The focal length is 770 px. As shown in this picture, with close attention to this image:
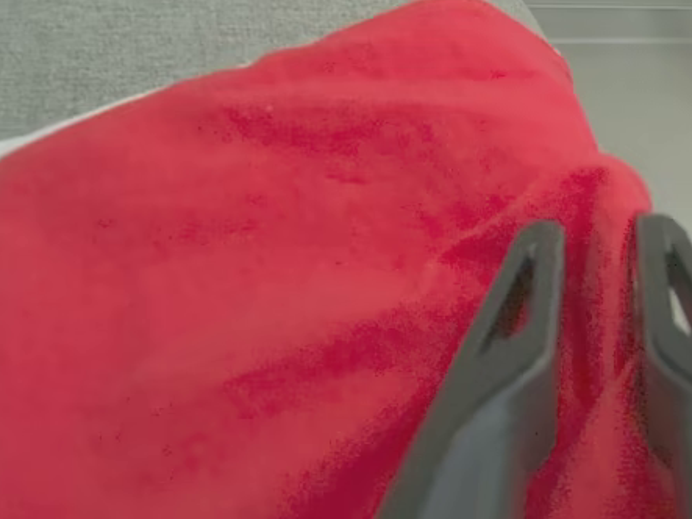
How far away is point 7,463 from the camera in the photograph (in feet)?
0.413

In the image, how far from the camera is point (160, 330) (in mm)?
132

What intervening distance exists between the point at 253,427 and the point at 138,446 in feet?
0.056

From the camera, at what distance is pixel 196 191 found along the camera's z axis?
0.142 m

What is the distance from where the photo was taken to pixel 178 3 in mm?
255

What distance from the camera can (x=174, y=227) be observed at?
0.141 m

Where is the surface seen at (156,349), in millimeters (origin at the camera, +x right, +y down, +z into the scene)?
(-27, 13, 130)

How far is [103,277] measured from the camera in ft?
0.465

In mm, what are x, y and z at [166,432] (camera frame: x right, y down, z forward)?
(-24, 24, 122)

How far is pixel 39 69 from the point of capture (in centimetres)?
23.3

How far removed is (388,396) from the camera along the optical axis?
113mm

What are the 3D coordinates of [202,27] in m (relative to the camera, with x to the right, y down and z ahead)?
(-0.043, -0.071, 0.251)

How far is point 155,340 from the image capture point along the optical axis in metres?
0.131

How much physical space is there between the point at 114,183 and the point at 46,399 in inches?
1.49

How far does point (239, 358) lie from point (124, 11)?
0.539 feet
